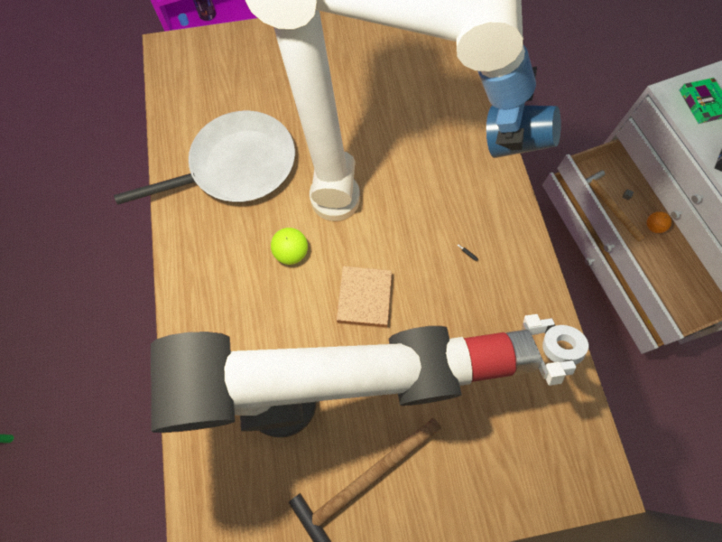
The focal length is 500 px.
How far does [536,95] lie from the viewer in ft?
7.373

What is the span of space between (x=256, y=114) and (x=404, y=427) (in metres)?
0.776

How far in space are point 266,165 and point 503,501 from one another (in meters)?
0.865

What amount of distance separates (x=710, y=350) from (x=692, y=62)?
1355 mm

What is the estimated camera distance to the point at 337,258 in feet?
3.597

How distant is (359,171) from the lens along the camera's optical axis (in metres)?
1.173

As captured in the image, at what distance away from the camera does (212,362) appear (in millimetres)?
642

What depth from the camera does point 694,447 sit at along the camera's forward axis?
173.0 cm

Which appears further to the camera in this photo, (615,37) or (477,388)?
(615,37)

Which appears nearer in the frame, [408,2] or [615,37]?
[408,2]

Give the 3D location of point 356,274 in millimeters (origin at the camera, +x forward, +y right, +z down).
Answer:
(1056, -9, 7)

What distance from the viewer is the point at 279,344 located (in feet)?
3.381

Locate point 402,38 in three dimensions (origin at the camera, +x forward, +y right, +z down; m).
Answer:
(1.312, 0.110, -0.608)

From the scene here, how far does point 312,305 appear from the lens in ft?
3.475

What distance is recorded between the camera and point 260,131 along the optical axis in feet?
3.949

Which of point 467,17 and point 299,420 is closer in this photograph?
point 467,17

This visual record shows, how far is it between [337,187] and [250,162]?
11.15 inches
